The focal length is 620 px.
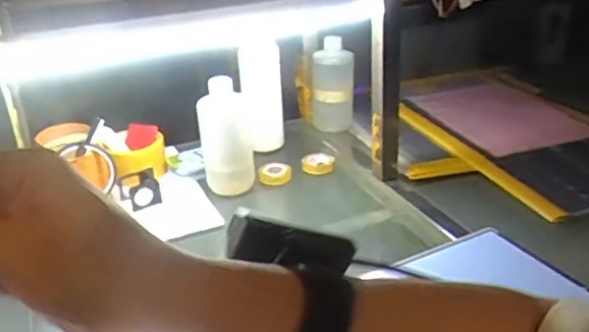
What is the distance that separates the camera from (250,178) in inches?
37.85

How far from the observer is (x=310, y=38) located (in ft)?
3.97

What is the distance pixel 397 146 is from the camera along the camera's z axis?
1047 mm

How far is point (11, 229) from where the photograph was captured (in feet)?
0.83

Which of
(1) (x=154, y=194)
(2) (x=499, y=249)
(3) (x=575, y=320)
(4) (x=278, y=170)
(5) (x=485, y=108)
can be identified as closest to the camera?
(3) (x=575, y=320)

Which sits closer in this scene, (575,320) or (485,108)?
(575,320)

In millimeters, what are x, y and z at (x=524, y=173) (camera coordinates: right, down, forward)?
(362, 12, 975)

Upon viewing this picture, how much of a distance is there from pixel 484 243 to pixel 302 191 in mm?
300

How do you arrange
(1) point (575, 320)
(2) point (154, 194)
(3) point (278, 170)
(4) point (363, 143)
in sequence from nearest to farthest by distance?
(1) point (575, 320) → (2) point (154, 194) → (3) point (278, 170) → (4) point (363, 143)

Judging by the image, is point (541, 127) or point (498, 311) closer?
point (498, 311)

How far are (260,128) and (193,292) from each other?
2.701 feet

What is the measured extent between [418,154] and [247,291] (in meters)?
0.81

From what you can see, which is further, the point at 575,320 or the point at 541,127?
the point at 541,127

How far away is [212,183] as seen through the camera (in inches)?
38.12

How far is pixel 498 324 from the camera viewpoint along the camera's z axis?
33.8 centimetres

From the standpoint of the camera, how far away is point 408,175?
986mm

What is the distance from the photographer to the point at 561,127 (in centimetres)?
113.8

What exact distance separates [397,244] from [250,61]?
1.314 feet

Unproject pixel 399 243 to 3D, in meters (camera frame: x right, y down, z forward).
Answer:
(0.139, 0.103, 0.818)

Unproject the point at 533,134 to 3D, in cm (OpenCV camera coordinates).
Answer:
(42.9, -5.6, 111.1)

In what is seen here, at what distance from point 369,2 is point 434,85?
54.0cm

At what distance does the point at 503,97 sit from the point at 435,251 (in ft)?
2.13

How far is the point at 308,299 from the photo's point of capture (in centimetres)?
29.7
